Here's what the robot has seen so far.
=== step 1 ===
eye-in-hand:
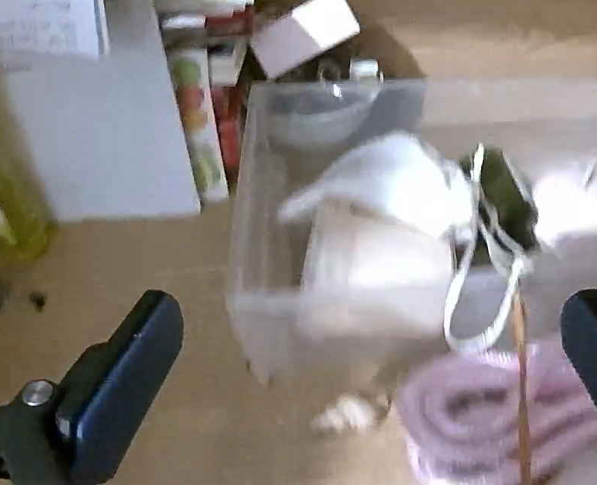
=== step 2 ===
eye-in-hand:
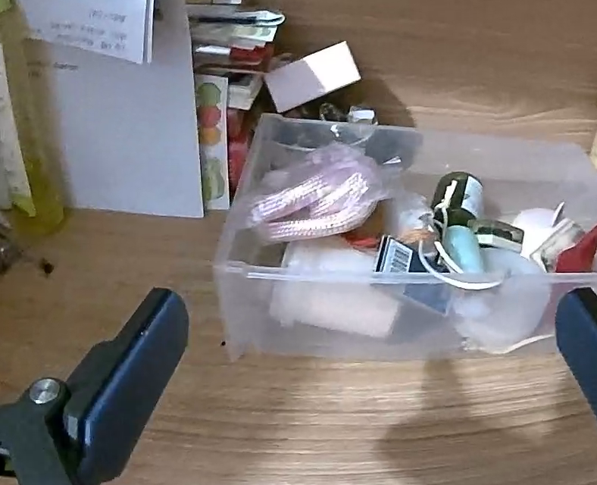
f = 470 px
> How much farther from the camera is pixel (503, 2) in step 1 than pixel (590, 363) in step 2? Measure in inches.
10.0 inches
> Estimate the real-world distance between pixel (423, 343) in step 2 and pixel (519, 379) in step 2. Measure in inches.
2.6 inches
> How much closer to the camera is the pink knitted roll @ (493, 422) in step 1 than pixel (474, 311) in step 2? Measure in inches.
2.1 inches
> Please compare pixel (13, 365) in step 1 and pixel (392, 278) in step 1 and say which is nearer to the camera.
pixel (392, 278) in step 1
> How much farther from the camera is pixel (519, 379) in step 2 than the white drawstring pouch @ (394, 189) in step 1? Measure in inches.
1.3 inches
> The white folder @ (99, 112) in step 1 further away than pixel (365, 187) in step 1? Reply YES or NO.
YES
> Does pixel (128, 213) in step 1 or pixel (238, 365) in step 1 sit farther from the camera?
pixel (128, 213) in step 1
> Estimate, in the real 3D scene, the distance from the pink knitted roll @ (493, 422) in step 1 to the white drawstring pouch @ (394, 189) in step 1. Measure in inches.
4.7 inches
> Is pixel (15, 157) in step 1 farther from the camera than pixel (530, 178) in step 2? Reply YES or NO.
NO
